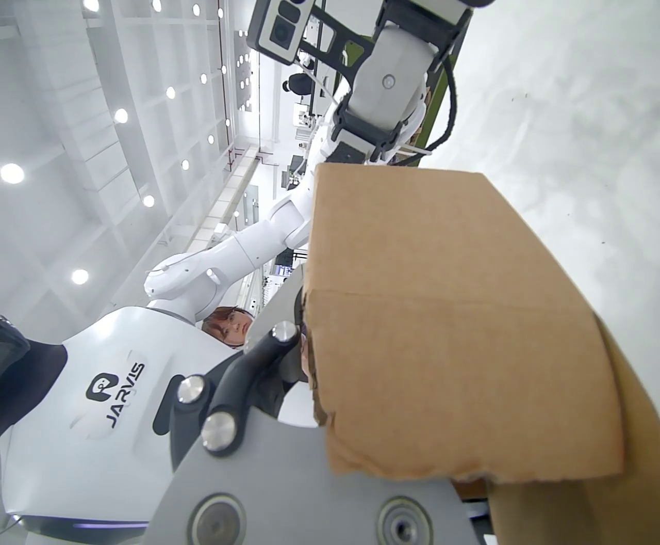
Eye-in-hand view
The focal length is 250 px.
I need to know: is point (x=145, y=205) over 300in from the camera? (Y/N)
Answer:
N.
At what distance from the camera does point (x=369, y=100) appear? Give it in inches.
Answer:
6.7in.
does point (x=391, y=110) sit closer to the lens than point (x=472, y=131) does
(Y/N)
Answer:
Y.
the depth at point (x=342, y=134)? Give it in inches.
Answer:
6.6in.
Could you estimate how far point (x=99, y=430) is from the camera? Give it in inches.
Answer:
9.4in.
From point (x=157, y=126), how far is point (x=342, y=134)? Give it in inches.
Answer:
243.4in.
